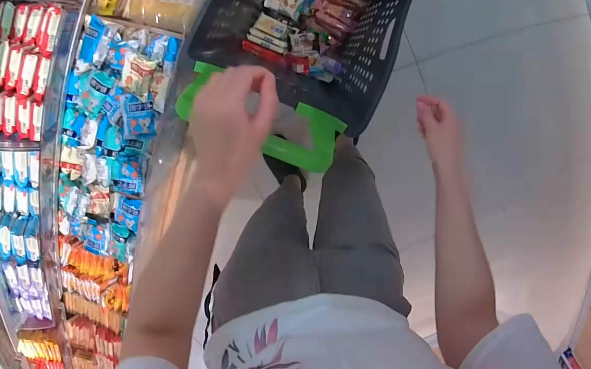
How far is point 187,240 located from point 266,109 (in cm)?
15.9

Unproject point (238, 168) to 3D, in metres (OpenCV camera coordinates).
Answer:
(-0.058, -0.016, 0.316)

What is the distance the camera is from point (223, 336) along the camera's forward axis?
0.38 metres

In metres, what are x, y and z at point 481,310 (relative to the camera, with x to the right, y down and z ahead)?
(0.232, 0.152, 0.320)

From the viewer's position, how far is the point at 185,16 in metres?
0.63

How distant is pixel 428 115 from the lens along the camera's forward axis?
0.45 metres

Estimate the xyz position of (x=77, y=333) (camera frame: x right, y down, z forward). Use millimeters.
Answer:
(-864, 581, 930)

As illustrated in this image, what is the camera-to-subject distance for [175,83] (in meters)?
0.67

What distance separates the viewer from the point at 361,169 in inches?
30.18

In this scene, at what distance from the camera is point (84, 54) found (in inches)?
22.27

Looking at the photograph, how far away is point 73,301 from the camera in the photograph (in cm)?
92.9

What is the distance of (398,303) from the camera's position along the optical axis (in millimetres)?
458

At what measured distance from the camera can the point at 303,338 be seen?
0.30 metres
